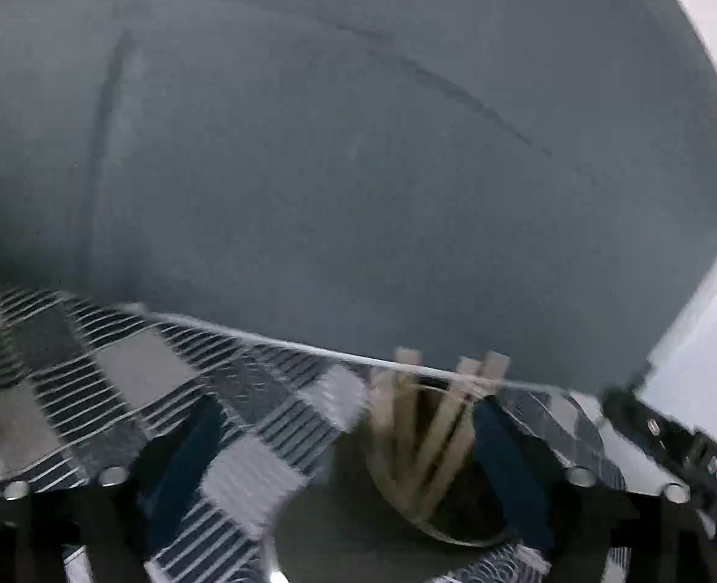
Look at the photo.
farther from lens, pixel [371, 309] or the table seen at [115, 368]:
Pixel [371, 309].
farther from lens, pixel [590, 97] or pixel [195, 104]:
Pixel [590, 97].
pixel [305, 73] camera distance:
25.1 cm.
